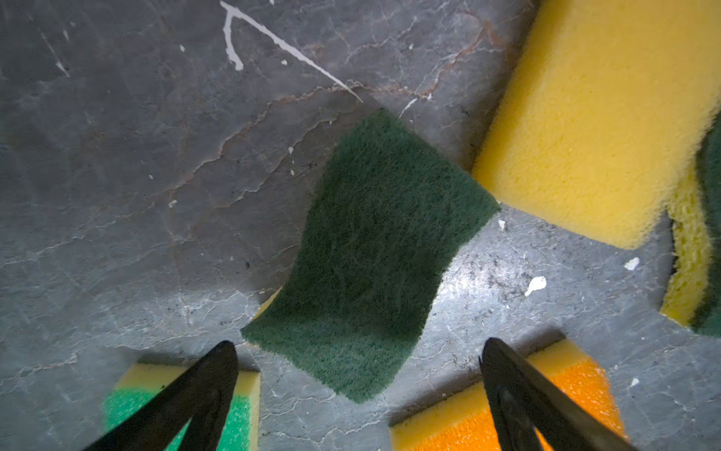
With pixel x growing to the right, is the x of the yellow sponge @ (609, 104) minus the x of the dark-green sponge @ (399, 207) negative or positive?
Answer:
Positive
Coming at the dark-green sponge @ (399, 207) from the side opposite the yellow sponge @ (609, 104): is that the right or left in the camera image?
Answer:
Left
